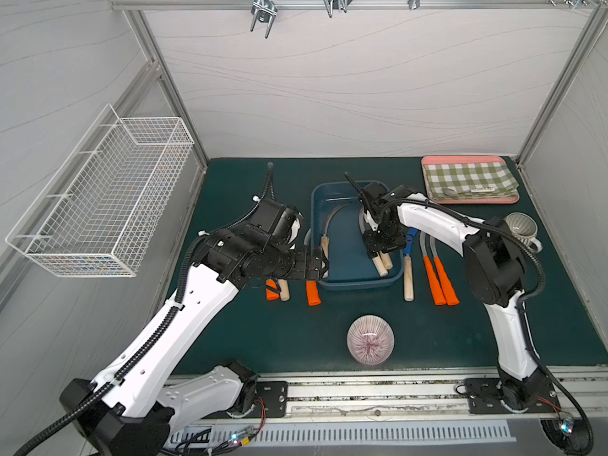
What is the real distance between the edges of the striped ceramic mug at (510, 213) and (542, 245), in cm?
12.3
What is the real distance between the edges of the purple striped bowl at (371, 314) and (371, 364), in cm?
11.1
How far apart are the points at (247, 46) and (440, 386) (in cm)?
100.1
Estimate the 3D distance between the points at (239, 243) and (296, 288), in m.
0.472
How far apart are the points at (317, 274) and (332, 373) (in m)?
0.330
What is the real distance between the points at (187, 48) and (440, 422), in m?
1.131
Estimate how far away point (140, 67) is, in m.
0.902
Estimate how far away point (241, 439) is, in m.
0.695
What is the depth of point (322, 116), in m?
1.133
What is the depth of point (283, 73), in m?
0.993
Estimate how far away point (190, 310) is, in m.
0.432
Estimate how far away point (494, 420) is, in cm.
73.0
